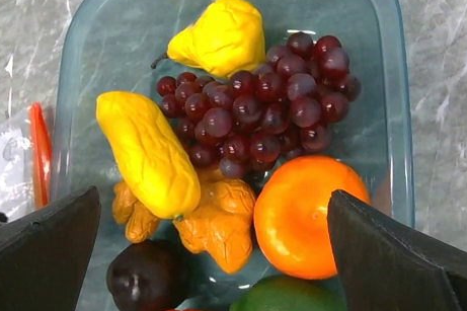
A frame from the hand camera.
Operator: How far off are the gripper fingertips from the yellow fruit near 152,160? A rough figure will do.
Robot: approximately 142 millimeters
